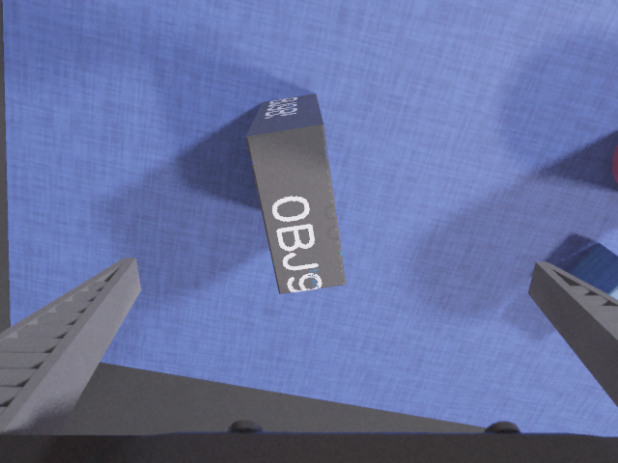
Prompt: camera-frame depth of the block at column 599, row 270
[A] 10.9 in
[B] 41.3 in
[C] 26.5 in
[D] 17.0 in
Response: [A] 10.9 in

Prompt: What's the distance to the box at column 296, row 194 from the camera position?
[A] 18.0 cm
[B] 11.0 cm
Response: [A] 18.0 cm

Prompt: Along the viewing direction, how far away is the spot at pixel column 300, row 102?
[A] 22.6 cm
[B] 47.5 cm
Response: [A] 22.6 cm

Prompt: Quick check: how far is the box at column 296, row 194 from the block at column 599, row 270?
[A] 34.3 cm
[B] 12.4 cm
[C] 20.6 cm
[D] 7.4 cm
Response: [C] 20.6 cm

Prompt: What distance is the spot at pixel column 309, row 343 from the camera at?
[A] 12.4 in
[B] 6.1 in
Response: [A] 12.4 in

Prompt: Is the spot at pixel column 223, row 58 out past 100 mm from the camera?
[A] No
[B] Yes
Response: [B] Yes

